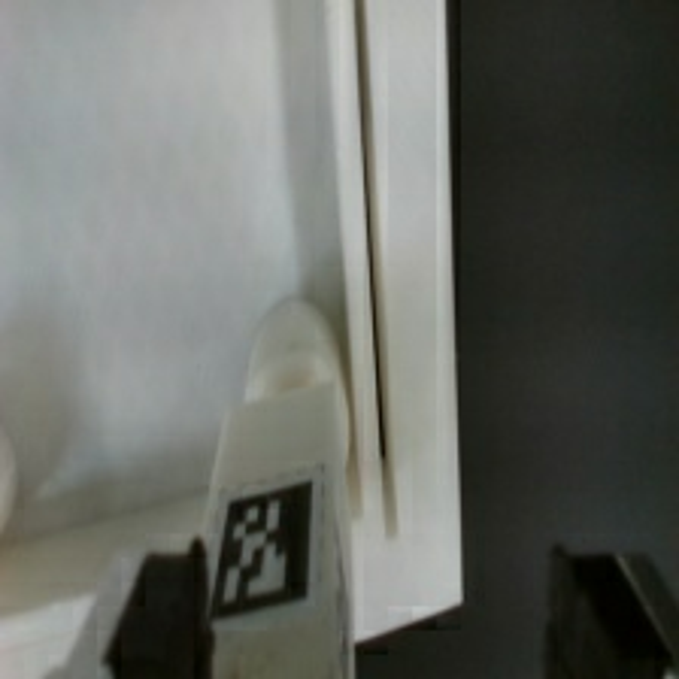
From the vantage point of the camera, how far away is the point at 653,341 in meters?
0.18

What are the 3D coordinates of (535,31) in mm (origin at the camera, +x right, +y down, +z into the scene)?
(61, -55, 155)

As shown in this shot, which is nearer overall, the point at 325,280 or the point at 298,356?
the point at 298,356

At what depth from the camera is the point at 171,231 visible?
0.16 m

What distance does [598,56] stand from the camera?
0.518ft

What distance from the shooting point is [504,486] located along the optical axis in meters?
0.19

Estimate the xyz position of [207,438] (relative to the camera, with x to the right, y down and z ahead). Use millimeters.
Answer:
(-49, 21, 171)

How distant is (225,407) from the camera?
0.555ft

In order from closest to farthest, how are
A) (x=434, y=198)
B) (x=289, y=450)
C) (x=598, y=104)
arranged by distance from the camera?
(x=289, y=450) → (x=434, y=198) → (x=598, y=104)

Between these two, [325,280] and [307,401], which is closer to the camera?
[307,401]

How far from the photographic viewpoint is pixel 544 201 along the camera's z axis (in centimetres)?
16.6

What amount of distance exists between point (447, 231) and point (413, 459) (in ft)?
0.14

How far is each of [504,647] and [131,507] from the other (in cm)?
15.3

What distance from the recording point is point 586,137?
16.3cm

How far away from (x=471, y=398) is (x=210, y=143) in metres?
0.10

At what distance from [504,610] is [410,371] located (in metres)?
0.09

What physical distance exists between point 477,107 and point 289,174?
0.06 meters

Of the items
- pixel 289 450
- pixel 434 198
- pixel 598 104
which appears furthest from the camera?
pixel 598 104

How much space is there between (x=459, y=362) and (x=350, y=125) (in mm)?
72

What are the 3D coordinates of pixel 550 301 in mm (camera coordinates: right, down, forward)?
(74, -7, 174)

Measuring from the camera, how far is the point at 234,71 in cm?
14.8

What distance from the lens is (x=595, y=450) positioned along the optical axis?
0.19m

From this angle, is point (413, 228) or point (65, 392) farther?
point (65, 392)
